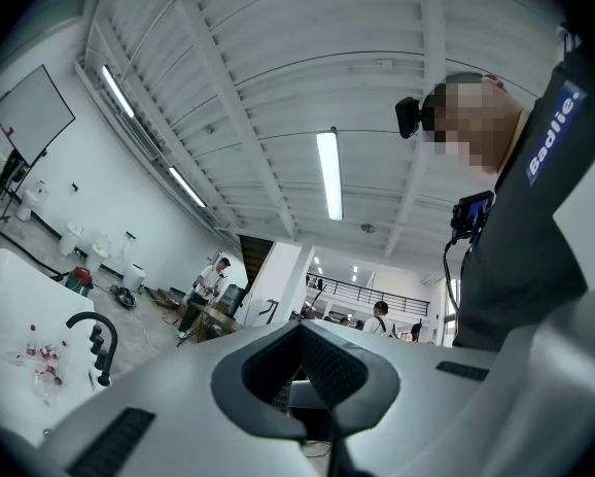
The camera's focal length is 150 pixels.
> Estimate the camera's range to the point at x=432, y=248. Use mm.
approximately 2306 millimetres
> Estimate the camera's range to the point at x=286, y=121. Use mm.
approximately 1612 millimetres
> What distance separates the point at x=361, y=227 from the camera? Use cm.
approximately 212.2 centimetres
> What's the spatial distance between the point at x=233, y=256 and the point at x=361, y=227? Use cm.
approximately 431.8 centimetres
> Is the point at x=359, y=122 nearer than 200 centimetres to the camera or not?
yep
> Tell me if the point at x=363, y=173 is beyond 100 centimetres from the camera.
yep
